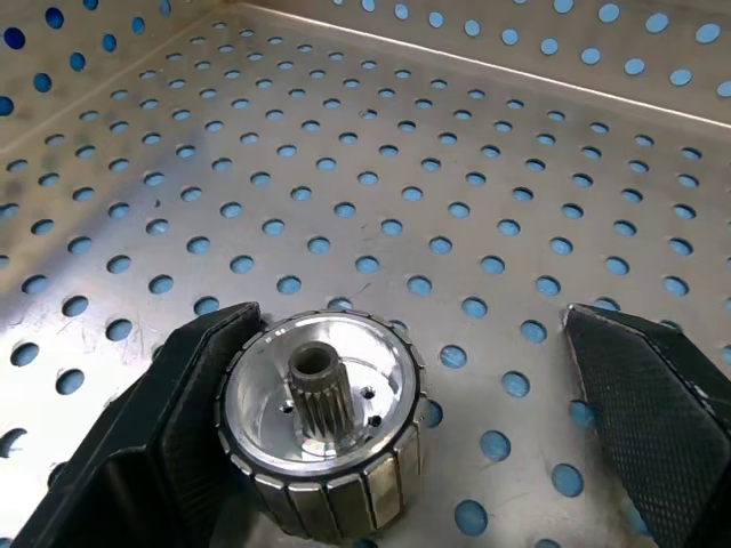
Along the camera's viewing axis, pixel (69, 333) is 10.8 centimetres out.
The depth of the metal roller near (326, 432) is 7.2 centimetres.
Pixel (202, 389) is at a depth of 7.5 centimetres.
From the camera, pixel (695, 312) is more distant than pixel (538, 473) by 2.2 centimetres.
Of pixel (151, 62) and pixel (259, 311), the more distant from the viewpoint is pixel (151, 62).
